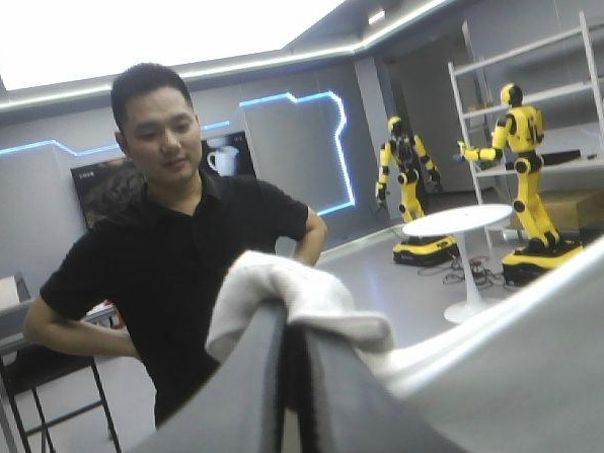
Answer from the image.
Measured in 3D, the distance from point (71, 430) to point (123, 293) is 2.92 metres.
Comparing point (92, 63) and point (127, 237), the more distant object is point (92, 63).
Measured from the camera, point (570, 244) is 3.99 metres away.
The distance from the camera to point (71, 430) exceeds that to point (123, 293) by 2.37 metres.
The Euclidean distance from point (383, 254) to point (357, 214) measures 0.77 metres.
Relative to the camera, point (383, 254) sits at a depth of 5.55 metres.
